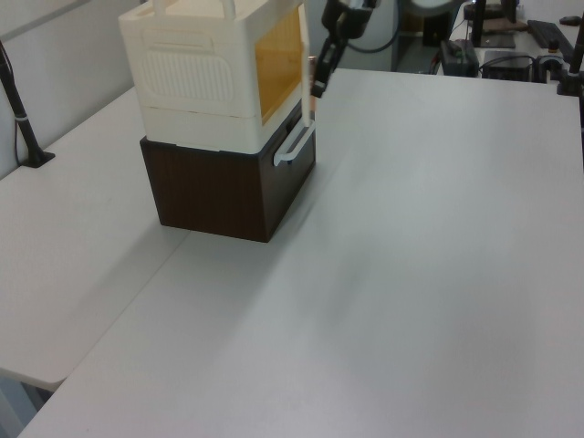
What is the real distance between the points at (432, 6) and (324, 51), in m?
0.24
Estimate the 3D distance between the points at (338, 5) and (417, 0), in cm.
17.2
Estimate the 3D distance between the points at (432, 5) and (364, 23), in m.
0.17
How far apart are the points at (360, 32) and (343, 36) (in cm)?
3.1
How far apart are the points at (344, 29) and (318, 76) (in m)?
0.09
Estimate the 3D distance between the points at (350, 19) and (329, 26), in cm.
3.8
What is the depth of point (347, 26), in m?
0.89
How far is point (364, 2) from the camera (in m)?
0.86
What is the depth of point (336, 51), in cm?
92.2
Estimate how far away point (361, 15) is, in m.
0.89
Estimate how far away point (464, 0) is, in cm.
75.4
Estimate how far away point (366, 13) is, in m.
0.90
